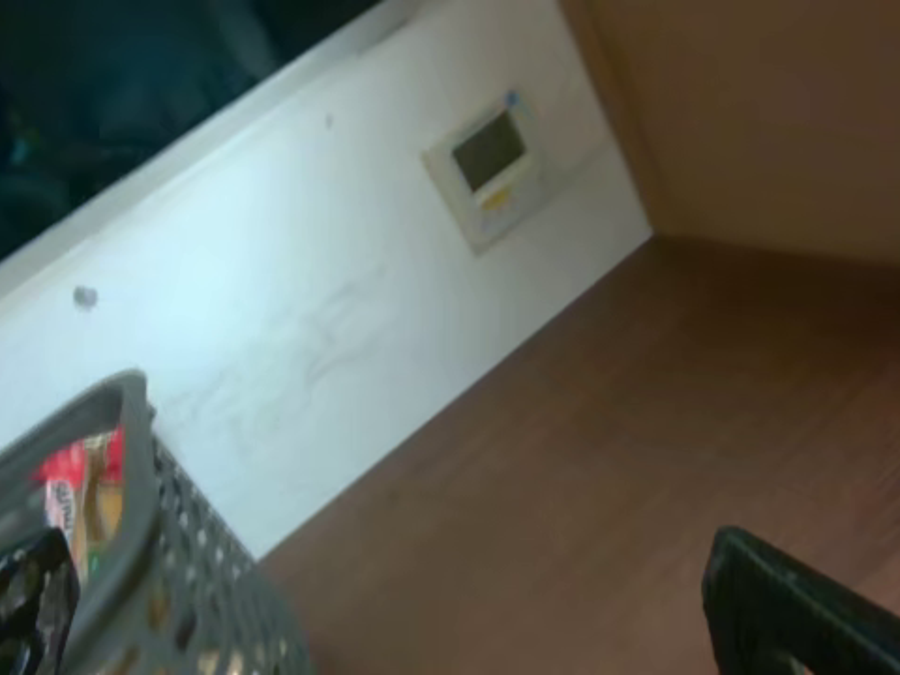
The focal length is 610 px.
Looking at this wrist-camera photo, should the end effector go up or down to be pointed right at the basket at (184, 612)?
down
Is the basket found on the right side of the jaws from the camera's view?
no
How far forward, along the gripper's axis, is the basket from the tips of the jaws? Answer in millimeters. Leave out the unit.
147
